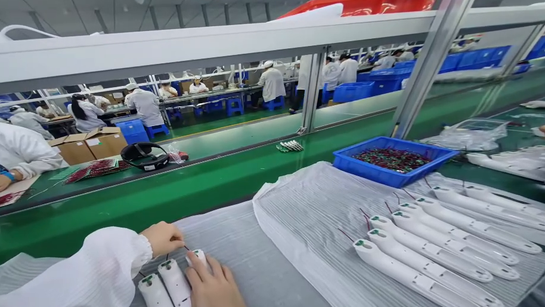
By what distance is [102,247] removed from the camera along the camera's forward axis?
18.7 cm

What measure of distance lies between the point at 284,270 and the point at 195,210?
0.255 metres

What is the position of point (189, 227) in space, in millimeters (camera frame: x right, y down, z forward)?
(-182, 228, 392)

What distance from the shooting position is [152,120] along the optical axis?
2897 millimetres

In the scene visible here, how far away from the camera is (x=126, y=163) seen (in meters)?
0.693

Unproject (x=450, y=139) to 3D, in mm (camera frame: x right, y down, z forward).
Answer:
(570, -63, 925)

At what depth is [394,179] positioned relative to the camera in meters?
0.601

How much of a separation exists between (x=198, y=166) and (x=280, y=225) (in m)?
0.420

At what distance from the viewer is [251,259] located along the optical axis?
35.6 centimetres

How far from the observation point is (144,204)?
46.6 cm

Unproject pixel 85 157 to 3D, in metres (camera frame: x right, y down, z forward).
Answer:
(-1.657, 0.050, 1.260)

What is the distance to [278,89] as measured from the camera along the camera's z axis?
4.480 meters

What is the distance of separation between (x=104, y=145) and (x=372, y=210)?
6.374 feet

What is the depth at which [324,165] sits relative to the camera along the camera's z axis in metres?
0.672

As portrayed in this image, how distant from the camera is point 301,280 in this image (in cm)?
34.1

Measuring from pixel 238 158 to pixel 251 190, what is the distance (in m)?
0.222
